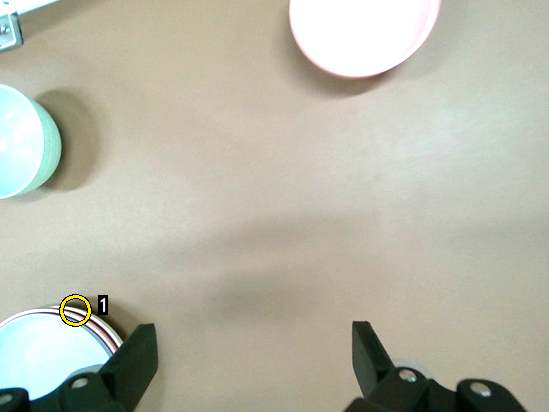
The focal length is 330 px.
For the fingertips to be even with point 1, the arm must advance 24.4 centimetres.
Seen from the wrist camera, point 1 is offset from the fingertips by 24.1 centimetres left.
